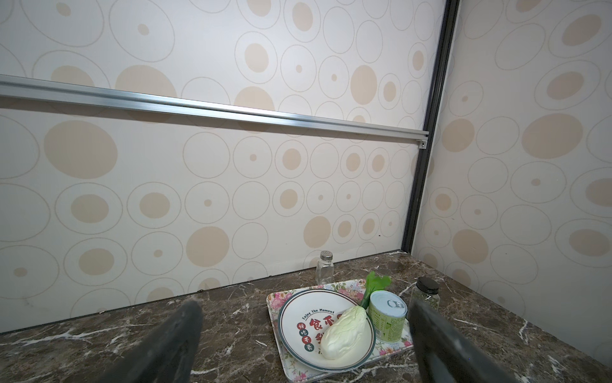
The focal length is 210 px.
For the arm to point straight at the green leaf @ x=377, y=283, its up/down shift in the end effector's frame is 304 millimeters down.
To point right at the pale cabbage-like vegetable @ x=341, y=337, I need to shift 67 millimeters to the right and 302 millimeters down.
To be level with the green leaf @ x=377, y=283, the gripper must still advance 280 millimeters.
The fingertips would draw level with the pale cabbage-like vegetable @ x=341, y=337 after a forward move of 168 millimeters.
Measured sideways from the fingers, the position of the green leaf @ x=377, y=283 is 166 millimeters to the right.
